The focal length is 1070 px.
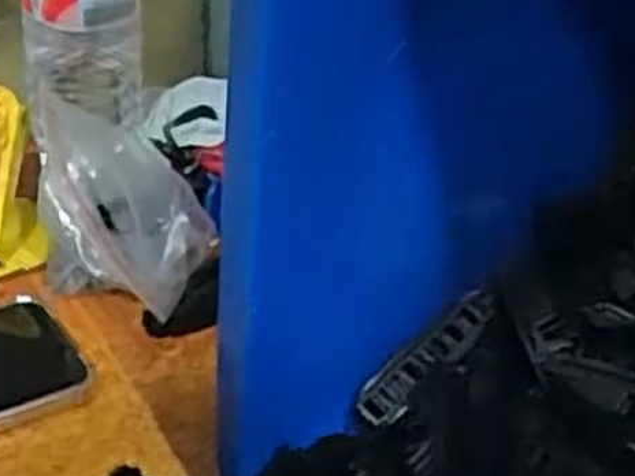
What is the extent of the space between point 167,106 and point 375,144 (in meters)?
0.318

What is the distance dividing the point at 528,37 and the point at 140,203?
0.213m

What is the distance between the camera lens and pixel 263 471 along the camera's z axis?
1.378 feet

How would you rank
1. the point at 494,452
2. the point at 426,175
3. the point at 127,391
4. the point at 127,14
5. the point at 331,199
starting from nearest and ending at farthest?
1. the point at 494,452
2. the point at 331,199
3. the point at 426,175
4. the point at 127,391
5. the point at 127,14

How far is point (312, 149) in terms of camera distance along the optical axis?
1.343ft

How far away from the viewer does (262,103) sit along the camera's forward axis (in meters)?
0.371

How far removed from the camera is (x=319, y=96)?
15.89 inches

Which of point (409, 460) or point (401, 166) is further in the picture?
point (401, 166)

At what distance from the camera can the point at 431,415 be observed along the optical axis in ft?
1.399

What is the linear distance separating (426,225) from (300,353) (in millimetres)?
88

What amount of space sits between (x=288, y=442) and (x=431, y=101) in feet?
0.513

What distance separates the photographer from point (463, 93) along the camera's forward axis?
0.473 m

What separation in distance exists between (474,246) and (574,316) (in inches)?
2.38

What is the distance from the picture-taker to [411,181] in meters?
0.463

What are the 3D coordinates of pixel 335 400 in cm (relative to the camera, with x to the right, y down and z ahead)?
(0.8, 6.8, 44.5)

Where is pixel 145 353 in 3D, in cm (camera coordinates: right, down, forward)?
(-8.8, 5.9, 54.4)

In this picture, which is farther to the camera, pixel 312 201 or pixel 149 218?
pixel 149 218

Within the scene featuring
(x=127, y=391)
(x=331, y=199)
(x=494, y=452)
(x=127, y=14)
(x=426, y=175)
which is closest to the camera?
(x=494, y=452)

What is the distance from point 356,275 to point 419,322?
4.5 centimetres

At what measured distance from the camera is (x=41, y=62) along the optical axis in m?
0.659

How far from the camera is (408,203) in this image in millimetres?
464

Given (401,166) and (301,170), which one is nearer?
(301,170)

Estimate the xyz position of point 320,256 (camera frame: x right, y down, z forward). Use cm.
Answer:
(0.1, 0.7, 42.8)
